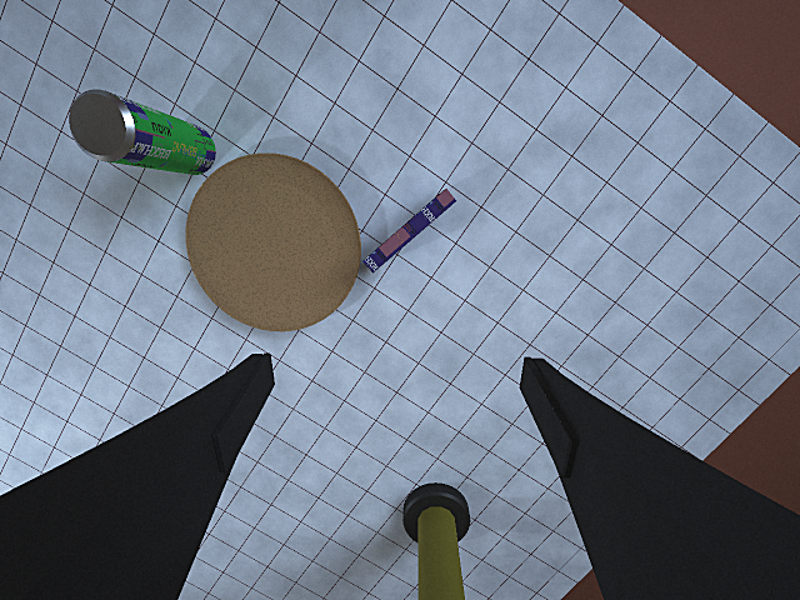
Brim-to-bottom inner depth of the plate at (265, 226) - 1.2 centimeters
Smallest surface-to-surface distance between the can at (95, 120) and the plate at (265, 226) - 0.9 centimeters
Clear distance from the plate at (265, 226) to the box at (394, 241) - 0.7 centimeters
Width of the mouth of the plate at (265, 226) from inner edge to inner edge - 19.9 centimeters
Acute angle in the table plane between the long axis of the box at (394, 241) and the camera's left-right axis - 41°
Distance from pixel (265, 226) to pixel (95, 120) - 17.4 centimeters
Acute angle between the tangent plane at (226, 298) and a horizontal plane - 21°
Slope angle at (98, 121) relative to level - 0°
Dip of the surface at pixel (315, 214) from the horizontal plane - 0°
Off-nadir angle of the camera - 14°
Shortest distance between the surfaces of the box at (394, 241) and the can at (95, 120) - 20.0 centimeters
